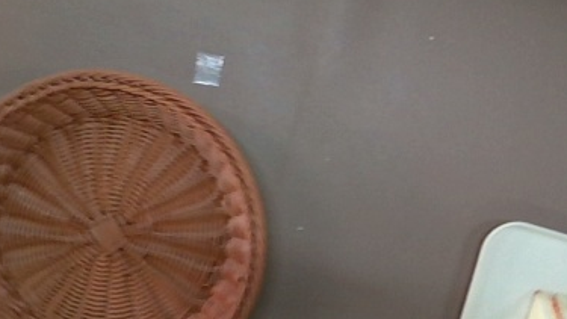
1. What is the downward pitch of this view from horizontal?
~88 degrees
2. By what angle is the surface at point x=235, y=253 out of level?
~53 degrees
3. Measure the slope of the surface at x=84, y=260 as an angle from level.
~4 degrees
